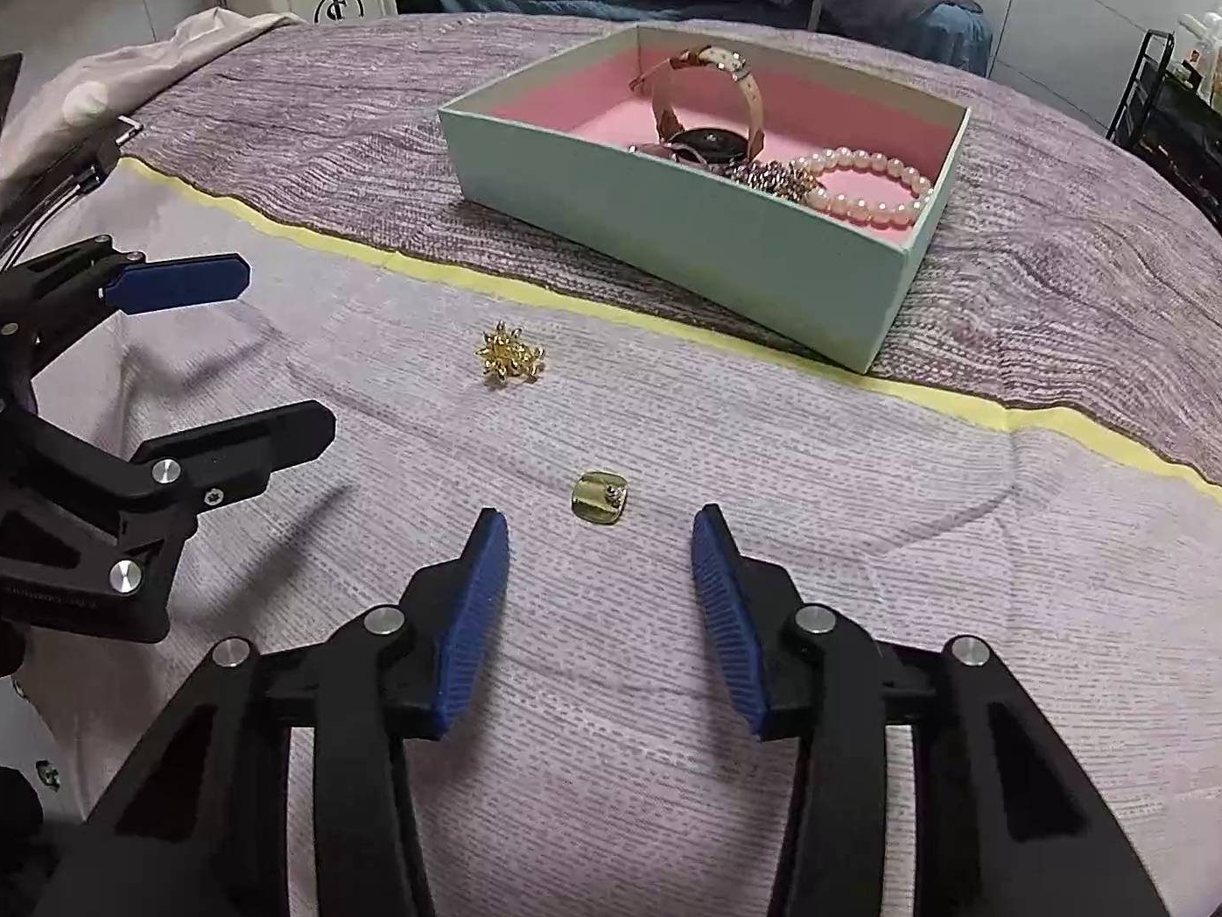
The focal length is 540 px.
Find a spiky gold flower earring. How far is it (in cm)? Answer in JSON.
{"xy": [509, 355], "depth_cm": 16.4}
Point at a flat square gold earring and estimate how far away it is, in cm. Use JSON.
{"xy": [600, 496], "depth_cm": 13.4}
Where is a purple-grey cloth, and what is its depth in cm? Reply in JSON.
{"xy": [341, 142], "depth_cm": 29.7}
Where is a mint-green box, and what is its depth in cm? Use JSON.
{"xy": [691, 246], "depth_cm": 16.8}
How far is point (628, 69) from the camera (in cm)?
28.3
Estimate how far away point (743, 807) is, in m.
0.080
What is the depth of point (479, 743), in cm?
9.6
